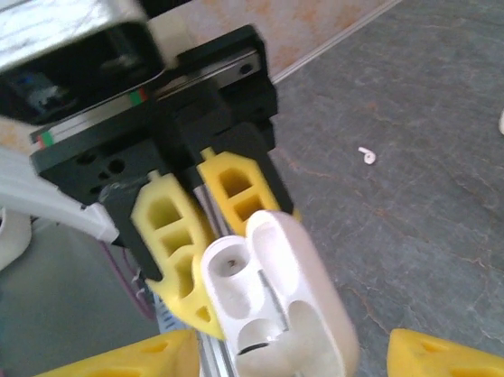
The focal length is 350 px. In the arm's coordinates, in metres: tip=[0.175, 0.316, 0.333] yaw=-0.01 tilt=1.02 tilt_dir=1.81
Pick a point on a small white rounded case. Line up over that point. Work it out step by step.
Small white rounded case: at (285, 324)
Spot straight below the gripper: (312, 354)
Error right in the image ≈ -0.010 m
Error up in the image ≈ 0.011 m
Image right, in the arm's axes = (cos(yaw), sin(yaw)) = (cos(-0.01), sin(-0.01)) = (1.000, -0.010)
Image up, in the arm's axes = (-sin(yaw), cos(yaw)) = (0.010, 1.000)
Move = error right × image right + error up × image up = -0.010 × (1.000, -0.010) + 0.011 × (0.010, 1.000) = (-0.010, 0.011) m
New position = tip + move = (0.175, 0.316) + (-0.010, 0.011) = (0.165, 0.327) m
Distance to move = √((-0.010)² + 0.011²) = 0.015 m
Lined up before the move (within 0.02 m)? 0.015 < 0.02, so yes
